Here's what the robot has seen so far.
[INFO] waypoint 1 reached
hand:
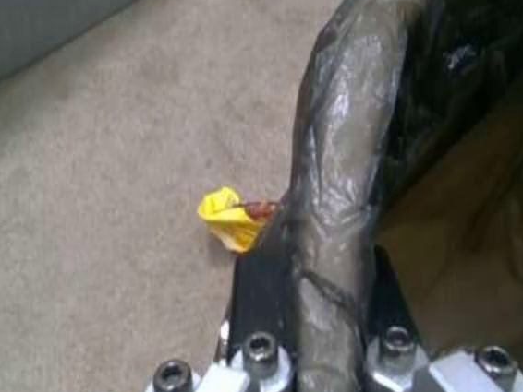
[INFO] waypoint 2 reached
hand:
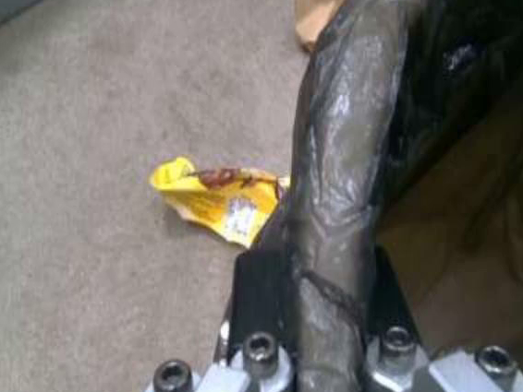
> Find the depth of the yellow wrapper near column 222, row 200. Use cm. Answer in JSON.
{"result_cm": 47.5}
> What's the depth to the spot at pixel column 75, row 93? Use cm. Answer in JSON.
{"result_cm": 58.1}
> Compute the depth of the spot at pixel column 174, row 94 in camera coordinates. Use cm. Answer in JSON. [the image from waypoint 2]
{"result_cm": 59.9}
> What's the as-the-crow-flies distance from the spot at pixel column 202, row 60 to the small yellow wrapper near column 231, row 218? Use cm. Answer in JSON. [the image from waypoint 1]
{"result_cm": 27.9}
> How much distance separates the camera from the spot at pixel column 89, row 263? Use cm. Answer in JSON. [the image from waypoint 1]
{"result_cm": 48.0}
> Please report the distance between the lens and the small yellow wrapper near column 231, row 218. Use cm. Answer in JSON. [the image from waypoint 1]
{"result_cm": 46.5}
